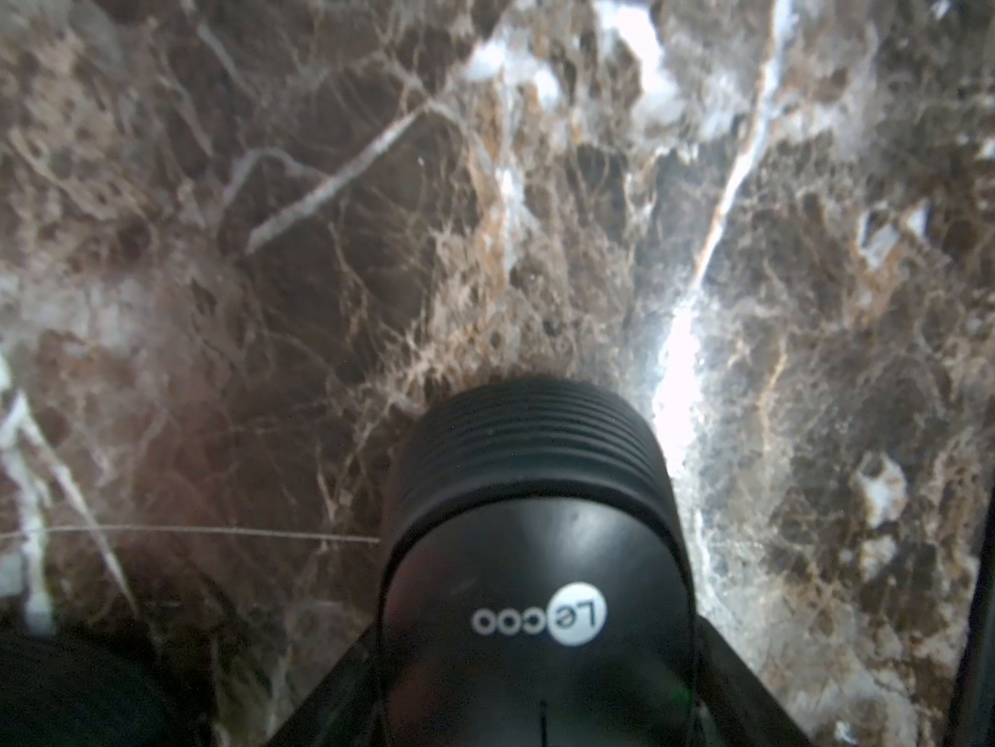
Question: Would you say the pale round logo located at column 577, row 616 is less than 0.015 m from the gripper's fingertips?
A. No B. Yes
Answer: A.

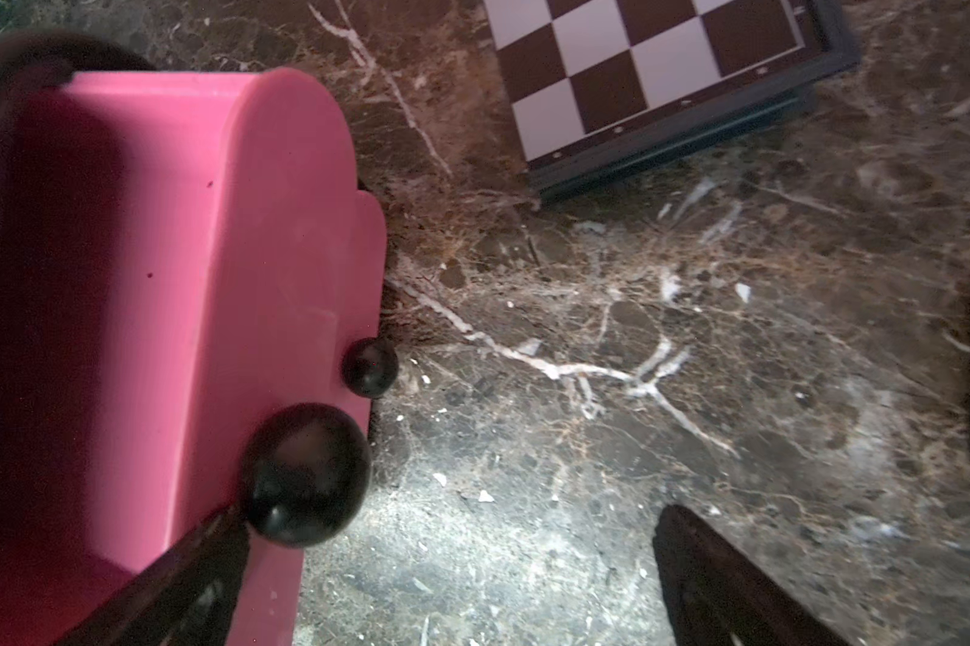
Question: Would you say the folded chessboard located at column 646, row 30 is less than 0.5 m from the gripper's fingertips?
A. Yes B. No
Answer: A.

